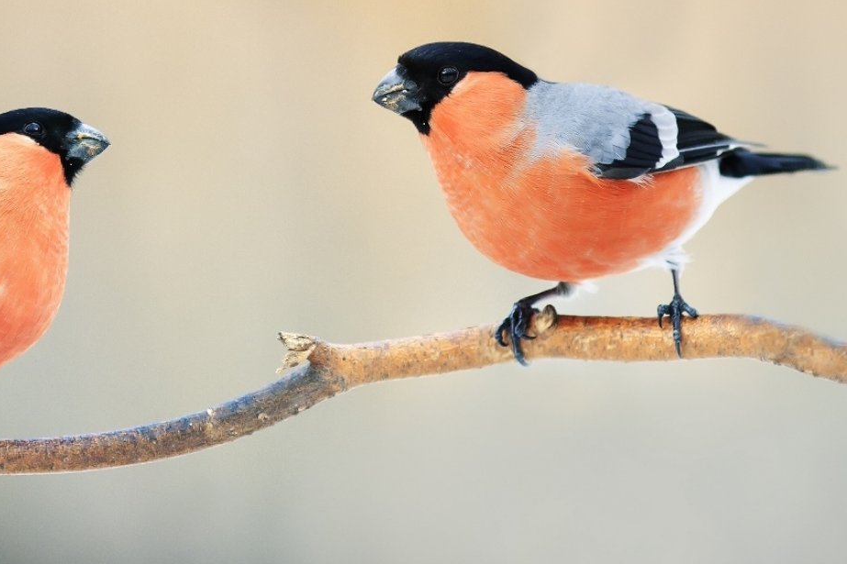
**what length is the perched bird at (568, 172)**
approx. 5.7 in

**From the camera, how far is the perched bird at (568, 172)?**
approx. 21.8 in

